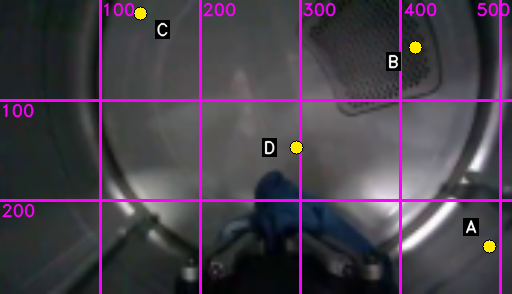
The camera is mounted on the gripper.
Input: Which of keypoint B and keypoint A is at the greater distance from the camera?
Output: keypoint B
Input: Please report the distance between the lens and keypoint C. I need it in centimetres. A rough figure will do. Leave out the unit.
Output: 40
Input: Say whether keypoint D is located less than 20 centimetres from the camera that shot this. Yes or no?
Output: No
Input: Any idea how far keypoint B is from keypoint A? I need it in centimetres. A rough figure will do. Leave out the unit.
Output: 29
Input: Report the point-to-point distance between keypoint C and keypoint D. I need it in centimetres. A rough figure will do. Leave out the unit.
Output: 33
